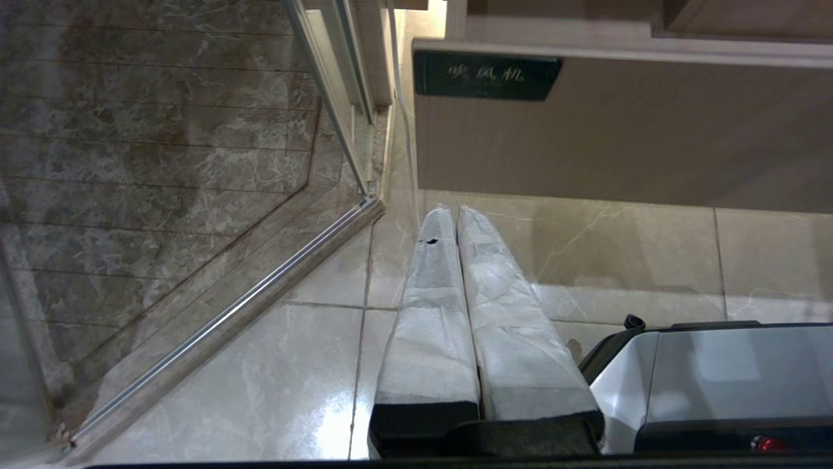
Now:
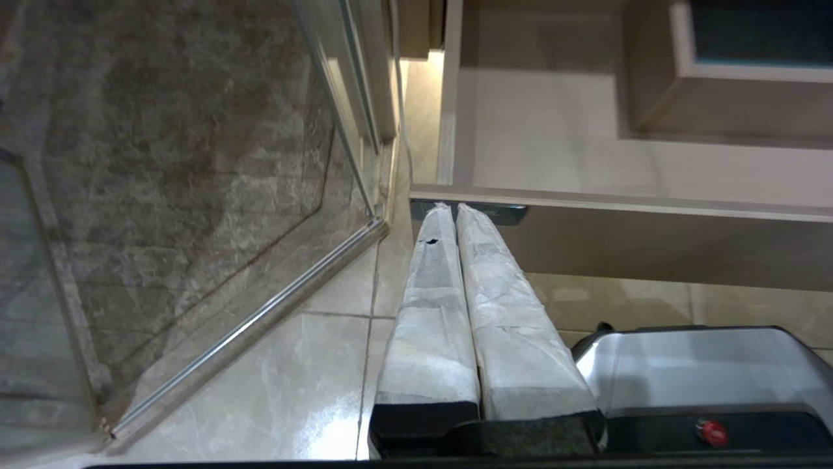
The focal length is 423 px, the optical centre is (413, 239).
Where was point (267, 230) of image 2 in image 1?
[246, 211]
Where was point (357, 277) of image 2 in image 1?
[348, 263]
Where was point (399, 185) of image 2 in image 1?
[395, 160]
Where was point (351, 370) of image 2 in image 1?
[342, 368]
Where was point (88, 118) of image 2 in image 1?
[43, 84]
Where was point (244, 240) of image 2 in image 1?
[221, 221]
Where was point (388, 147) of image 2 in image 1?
[382, 115]
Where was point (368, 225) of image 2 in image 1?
[360, 205]
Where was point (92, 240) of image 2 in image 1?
[49, 222]
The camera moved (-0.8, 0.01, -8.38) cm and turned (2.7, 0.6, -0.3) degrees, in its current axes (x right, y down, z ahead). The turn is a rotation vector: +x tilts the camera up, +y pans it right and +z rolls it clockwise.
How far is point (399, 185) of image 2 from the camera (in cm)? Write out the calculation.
Same point in image 1: (395, 160)
Lens distortion: small
With the camera's turn undone = (395, 160) rotated by (-2.7, -0.6, 0.3) degrees = (391, 180)
Disparity in x = 391 - 399 = -8 px, too small to triangulate
Depth ≈ 75.1 cm
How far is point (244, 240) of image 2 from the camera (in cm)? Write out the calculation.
Same point in image 1: (221, 221)
Lens distortion: small
With the camera's turn undone = (221, 221) rotated by (-2.7, -0.6, 0.3) degrees = (216, 240)
Disparity in x = 216 - 244 = -28 px
Pixels from centre = 216 - 413 = -197 px
Depth = (focal length * move right - pixels from centre * move ahead) / disparity = (423 * (-0.8) - (-197) * (-8.38)) / (-28) = (-338.4 - 1650.86) / (-28) = -1989.26 / (-28) = 71.0 cm
